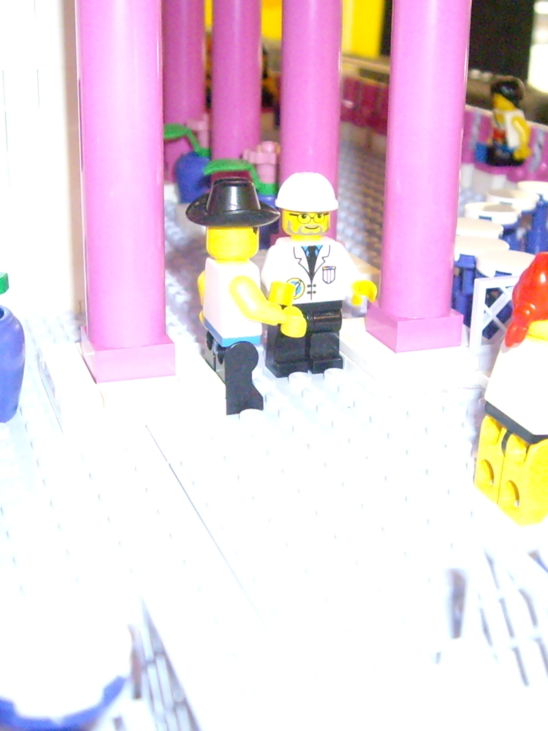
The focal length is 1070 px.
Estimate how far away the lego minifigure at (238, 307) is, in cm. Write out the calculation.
Edge pixels: (215, 173), (262, 407)
Real size ~ 4.8 cm
Size in pixels = sqrt((262 - 215)**2 + (407 - 173)**2) = 239 px
Depth = focal length * real size / size in pixels = 1070 * 4.8 / 239 = 21.5 cm
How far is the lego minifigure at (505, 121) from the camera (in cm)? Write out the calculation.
Edge pixels: (508, 76), (508, 165)
Real size ~ 3.5 cm
Size in pixels = 165 - 76 = 89 px
Depth = focal length * real size / size in pixels = 1070 * 3.5 / 89 = 42.1 cm
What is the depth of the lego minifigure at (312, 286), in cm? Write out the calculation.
Edge pixels: (310, 172), (321, 373)
Real size ~ 4.2 cm
Size in pixels = sqrt((321 - 310)**2 + (373 - 172)**2) = 201 px
Depth = focal length * real size / size in pixels = 1070 * 4.2 / 201 = 22.4 cm
